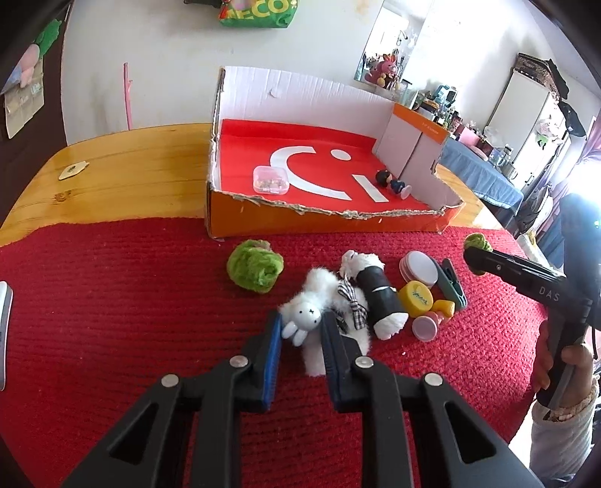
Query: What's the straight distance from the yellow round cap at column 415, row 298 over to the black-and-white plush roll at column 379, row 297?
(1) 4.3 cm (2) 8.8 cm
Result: 1
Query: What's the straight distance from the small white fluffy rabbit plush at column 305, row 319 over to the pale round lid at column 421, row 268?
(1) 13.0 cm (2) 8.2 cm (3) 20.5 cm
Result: 1
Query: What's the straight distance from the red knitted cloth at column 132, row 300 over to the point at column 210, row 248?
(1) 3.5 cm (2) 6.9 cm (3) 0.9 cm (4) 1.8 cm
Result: 2
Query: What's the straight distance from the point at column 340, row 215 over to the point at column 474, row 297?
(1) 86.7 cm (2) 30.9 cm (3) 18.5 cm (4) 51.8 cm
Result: 3
